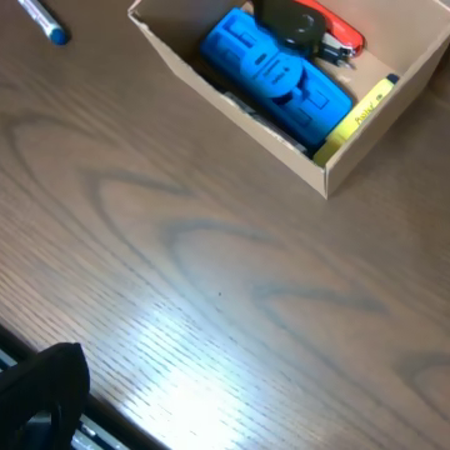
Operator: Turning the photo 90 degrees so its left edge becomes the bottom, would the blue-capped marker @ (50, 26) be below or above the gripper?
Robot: Below
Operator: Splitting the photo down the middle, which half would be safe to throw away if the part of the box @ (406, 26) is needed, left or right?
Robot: Left
